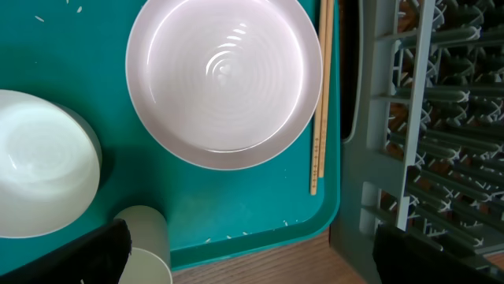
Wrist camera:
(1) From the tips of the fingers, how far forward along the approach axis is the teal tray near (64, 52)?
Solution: 16.4 cm
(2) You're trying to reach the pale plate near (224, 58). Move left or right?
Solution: left
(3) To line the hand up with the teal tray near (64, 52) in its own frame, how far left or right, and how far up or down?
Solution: 16.6 cm to the left, 4.6 cm up
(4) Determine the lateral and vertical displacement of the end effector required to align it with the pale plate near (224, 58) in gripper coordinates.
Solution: 2.7 cm to the left, 3.6 cm up
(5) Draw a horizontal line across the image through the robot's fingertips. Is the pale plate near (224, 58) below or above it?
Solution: above
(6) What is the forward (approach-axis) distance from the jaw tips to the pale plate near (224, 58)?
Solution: 19.3 cm
